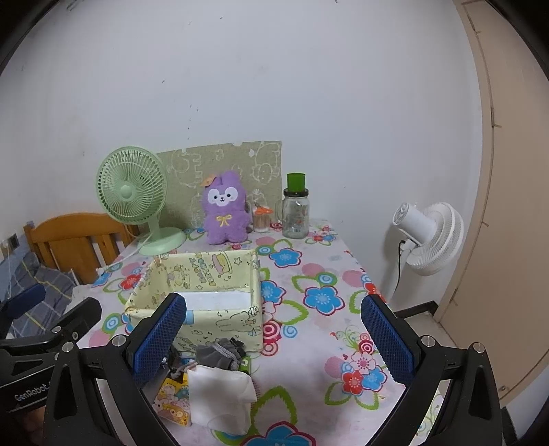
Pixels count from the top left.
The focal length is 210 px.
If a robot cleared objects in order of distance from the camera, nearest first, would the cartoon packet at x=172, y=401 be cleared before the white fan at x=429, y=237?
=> yes
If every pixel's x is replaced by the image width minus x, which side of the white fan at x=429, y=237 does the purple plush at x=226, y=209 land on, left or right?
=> right
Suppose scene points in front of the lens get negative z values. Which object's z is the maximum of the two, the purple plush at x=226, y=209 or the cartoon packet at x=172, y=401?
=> the cartoon packet
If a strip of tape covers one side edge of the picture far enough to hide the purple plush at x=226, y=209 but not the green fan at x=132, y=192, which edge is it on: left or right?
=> right
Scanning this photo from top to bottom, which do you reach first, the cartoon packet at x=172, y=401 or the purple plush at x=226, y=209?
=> the purple plush
